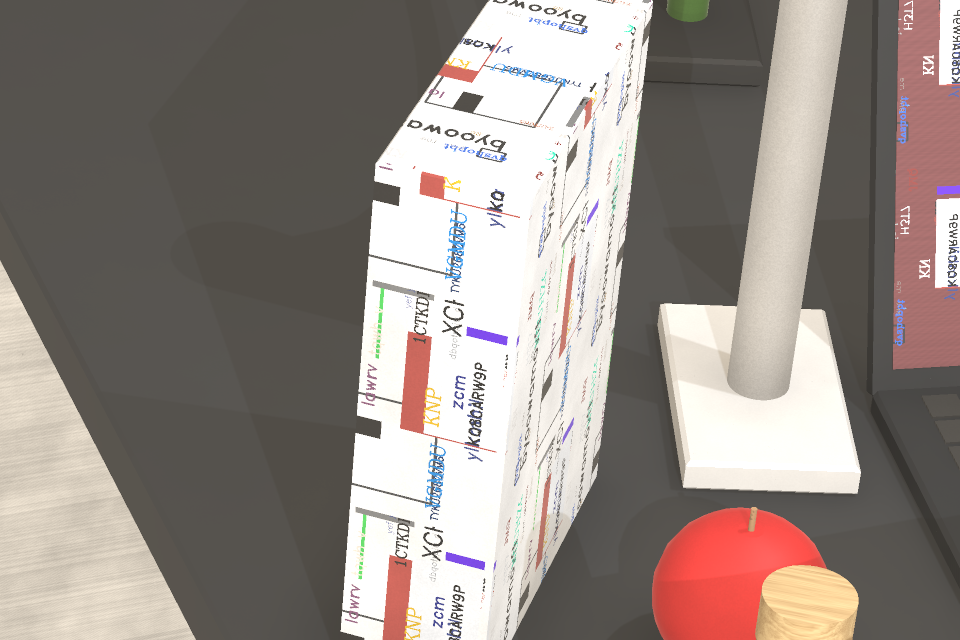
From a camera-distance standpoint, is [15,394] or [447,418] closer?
[447,418]

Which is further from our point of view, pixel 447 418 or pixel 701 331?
pixel 701 331

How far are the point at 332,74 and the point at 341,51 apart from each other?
24 mm

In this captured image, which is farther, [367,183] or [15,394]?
[15,394]

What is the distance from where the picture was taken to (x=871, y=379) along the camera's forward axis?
65.12 inches

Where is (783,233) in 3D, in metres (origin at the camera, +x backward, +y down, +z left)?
(-1.588, -0.036, -0.127)

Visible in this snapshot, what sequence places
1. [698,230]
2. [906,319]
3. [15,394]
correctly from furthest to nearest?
[15,394], [698,230], [906,319]

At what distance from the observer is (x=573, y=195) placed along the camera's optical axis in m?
1.417

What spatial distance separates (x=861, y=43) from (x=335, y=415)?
44.3cm

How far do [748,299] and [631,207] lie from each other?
0.185 metres

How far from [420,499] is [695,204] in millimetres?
402

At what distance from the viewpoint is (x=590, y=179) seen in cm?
144.1

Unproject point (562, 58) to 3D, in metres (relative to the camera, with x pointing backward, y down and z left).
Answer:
(-1.432, -0.099, -0.031)

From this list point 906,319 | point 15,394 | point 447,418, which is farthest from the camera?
point 15,394

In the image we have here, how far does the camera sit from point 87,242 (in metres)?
1.725

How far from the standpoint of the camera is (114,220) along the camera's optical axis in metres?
1.742

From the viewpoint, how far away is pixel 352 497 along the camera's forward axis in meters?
1.442

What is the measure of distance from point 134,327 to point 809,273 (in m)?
0.316

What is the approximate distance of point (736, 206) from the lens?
5.891 ft

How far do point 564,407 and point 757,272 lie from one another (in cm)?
14.5

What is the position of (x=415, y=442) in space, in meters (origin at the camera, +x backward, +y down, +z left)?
(-1.419, 0.046, 0.024)

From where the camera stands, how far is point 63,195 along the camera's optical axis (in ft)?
5.762

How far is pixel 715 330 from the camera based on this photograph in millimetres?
1678
